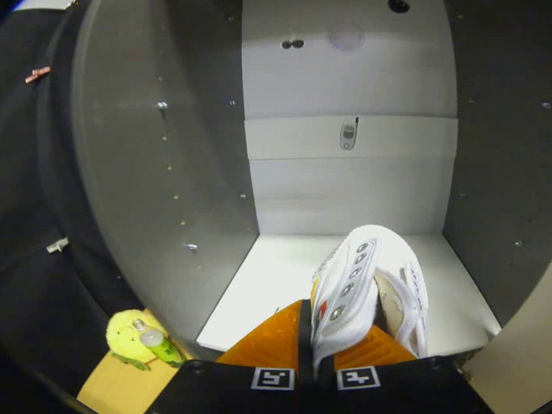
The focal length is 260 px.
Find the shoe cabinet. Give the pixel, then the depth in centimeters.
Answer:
[350,95], 33.7 centimeters

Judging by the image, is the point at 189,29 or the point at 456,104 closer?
the point at 189,29

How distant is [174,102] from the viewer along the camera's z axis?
224 millimetres

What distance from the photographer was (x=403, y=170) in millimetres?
364

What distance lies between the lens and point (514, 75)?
0.14 metres

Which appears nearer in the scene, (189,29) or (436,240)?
(189,29)

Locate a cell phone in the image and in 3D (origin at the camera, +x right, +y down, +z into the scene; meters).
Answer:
(348, 135), at (0.107, -0.124, 0.363)

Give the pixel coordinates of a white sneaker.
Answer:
(367,283)

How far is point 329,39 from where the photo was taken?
0.31 meters

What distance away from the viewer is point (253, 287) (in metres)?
0.32

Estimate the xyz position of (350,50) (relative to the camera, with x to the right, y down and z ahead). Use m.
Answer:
(0.103, -0.269, 0.307)

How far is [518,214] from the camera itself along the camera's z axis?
177mm

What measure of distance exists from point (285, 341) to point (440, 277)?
11.42 inches

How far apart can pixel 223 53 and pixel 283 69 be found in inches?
3.91

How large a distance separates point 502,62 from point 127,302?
1.16 m

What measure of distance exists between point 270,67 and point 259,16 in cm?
11.8

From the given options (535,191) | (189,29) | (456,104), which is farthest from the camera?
(456,104)

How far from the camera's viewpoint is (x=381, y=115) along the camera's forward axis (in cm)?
33.8

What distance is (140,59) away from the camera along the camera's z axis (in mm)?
164

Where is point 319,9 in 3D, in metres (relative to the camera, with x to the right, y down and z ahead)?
(0.051, -0.354, 0.285)
